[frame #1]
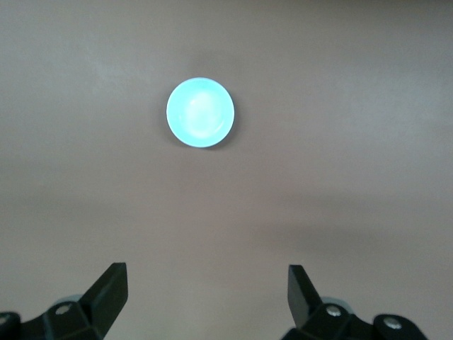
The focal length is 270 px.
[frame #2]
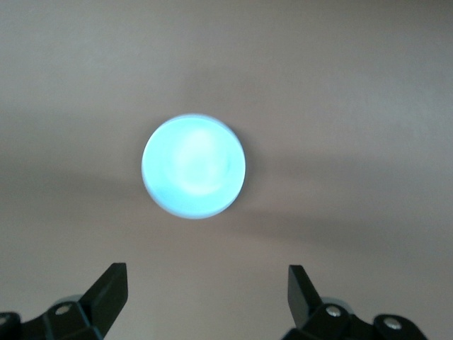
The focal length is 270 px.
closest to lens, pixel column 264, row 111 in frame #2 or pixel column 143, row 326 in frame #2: Pixel column 264, row 111 in frame #2
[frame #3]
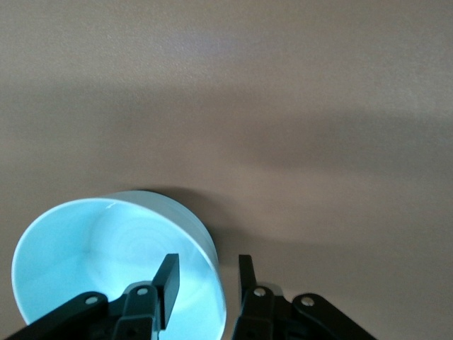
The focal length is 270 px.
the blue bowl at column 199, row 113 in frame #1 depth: 20 in
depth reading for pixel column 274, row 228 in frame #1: 22 in
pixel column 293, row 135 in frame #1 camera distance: 21 in
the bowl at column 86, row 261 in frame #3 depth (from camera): 7 in
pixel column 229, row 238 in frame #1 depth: 22 in
